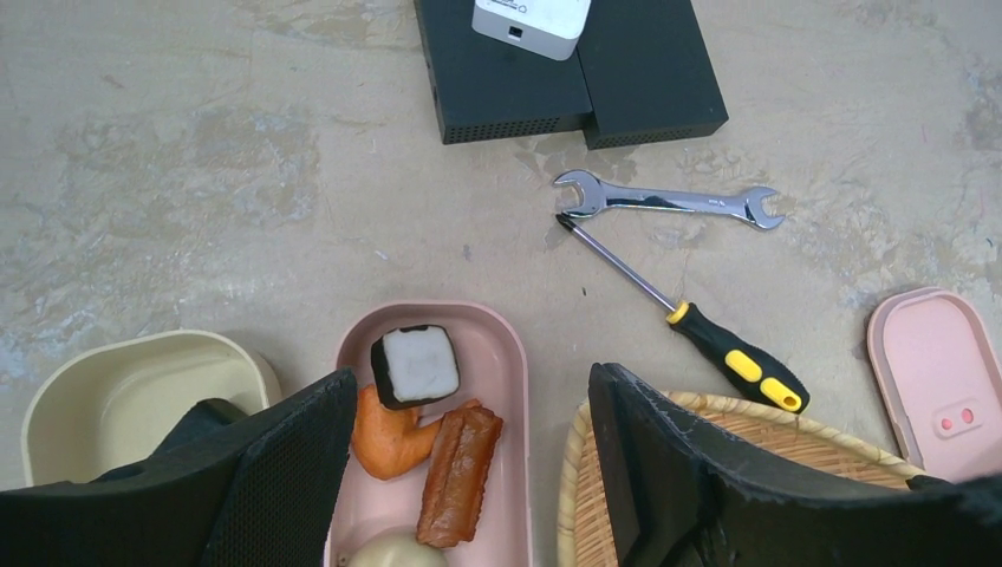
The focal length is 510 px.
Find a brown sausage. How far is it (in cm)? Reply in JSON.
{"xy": [470, 424], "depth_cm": 27.6}
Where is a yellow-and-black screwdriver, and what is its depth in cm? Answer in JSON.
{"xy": [756, 372], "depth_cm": 31.4}
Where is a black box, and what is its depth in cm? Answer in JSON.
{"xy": [642, 47], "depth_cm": 35.4}
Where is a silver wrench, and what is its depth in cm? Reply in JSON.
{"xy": [603, 195], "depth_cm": 34.5}
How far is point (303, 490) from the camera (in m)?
0.107
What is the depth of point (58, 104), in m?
0.297
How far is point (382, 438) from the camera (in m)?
0.266
